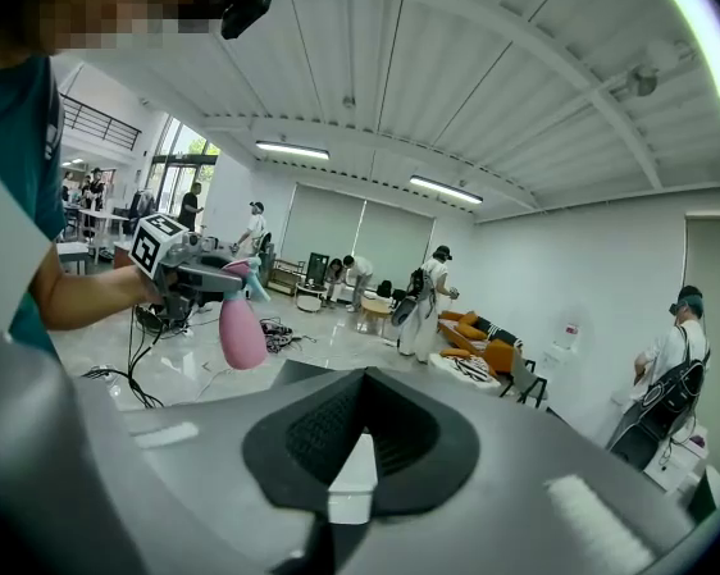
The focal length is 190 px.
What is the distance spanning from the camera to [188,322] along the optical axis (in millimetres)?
2127

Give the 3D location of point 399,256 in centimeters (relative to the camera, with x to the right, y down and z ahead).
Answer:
(102.1, -79.9, 493.3)

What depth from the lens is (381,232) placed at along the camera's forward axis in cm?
482.5

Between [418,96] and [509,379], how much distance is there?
4.140 metres

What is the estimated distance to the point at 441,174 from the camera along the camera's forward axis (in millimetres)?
3036

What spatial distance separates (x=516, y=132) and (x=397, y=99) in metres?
1.348

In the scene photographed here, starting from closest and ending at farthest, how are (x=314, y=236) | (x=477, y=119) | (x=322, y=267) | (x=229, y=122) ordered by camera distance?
1. (x=477, y=119)
2. (x=229, y=122)
3. (x=322, y=267)
4. (x=314, y=236)

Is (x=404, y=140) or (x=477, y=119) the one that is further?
(x=404, y=140)

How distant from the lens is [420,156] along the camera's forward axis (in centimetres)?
233.8

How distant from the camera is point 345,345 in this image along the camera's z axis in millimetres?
2918

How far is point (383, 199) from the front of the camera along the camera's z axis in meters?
4.566

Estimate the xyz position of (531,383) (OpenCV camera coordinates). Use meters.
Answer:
(1.748, 1.032, 1.503)

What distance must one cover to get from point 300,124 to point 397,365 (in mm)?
3850

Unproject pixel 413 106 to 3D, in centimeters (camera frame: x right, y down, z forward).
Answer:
(57.3, -194.7, 154.5)

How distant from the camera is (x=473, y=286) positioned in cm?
437.0

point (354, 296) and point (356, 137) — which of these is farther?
point (354, 296)

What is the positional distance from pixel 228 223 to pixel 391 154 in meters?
4.754

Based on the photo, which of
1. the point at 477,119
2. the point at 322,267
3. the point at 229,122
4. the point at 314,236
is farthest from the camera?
the point at 314,236

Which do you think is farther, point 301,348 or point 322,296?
point 322,296

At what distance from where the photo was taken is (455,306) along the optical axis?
500.2cm

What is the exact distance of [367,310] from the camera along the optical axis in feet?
11.640

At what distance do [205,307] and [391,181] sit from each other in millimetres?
4472

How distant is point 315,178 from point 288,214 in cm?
118.2
